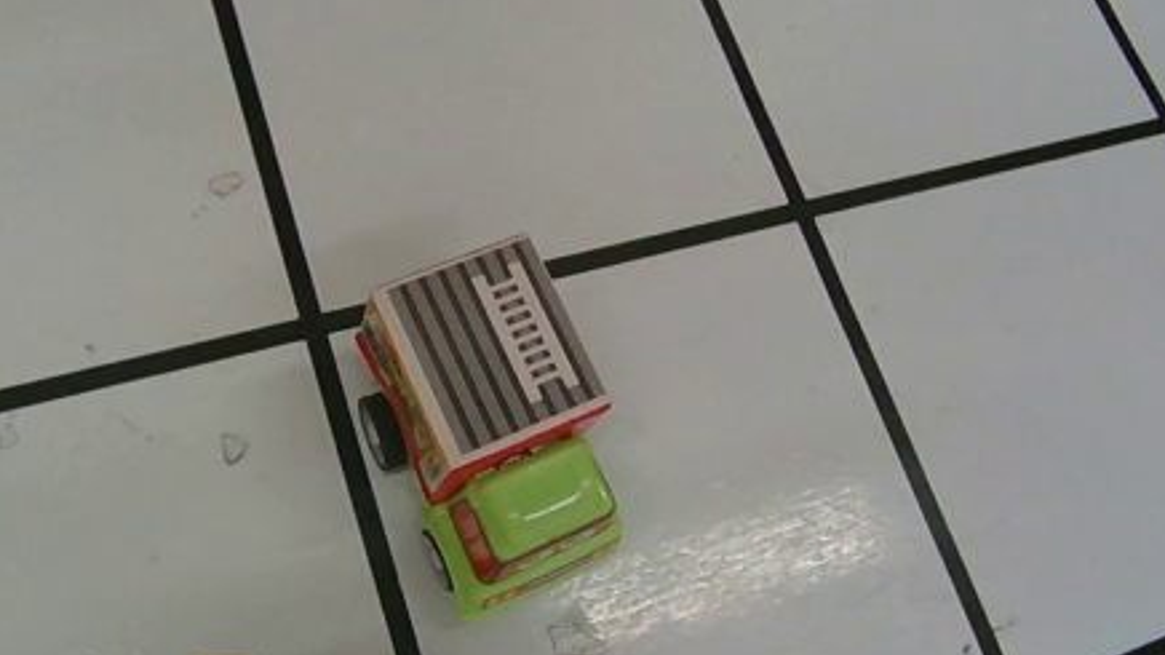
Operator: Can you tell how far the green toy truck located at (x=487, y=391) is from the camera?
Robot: 14.9 centimeters.
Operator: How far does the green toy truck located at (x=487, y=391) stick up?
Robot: 3.6 centimeters.
